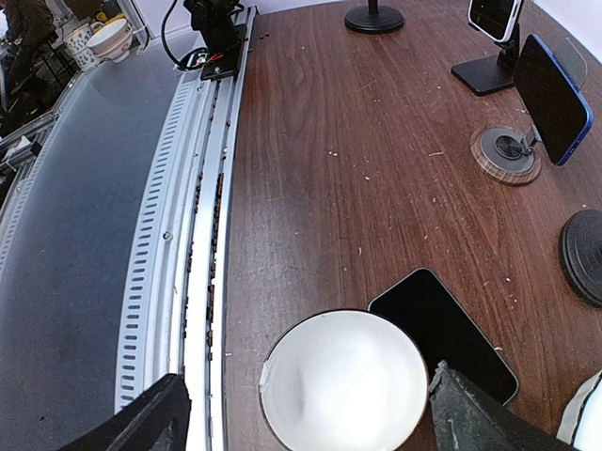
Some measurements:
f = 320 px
The forward offset of the phone near (419,304) from the gripper's fingertips along the approach axis is 14.7cm.
With respect to the fingers, the white bowl near (343,384) is located on the right.
From where the picture was taken, the white bowl near (343,384) is about 19.1cm away.
In this image, the phone near (419,304) sits on the gripper's right.
